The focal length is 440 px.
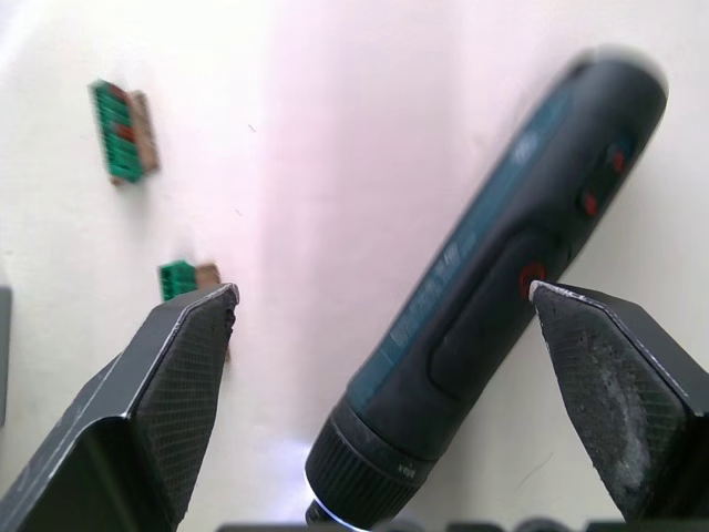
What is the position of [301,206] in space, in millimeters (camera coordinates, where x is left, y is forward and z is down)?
(23, 200, -27)

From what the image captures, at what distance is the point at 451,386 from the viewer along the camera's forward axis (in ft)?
0.429

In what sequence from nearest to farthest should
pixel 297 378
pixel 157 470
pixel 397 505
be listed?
pixel 157 470 → pixel 397 505 → pixel 297 378

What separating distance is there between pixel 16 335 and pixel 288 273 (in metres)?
0.170

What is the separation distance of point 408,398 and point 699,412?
0.273ft

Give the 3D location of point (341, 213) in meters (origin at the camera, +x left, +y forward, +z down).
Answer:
(0.005, 0.194, -0.023)

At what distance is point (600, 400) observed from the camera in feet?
0.248

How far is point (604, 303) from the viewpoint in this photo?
0.078 metres

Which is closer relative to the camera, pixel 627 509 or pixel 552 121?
pixel 627 509

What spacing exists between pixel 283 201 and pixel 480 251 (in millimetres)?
106

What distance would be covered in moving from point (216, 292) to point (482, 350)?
0.079 meters

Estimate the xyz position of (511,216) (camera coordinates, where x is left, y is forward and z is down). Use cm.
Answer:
(-4.6, 12.6, -1.4)

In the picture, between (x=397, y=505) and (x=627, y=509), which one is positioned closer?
(x=627, y=509)

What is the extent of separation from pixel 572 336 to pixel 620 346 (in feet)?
0.053

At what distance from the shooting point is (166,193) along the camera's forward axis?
0.724ft

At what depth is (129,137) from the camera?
0.713 ft

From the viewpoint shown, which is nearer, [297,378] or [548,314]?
[548,314]

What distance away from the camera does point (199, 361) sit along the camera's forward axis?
0.079m

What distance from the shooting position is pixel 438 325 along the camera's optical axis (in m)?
0.130

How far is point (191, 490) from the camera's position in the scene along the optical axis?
7.6cm

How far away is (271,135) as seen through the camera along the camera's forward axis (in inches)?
8.18

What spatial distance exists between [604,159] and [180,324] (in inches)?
4.72

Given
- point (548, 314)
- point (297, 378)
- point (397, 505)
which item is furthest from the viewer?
point (297, 378)
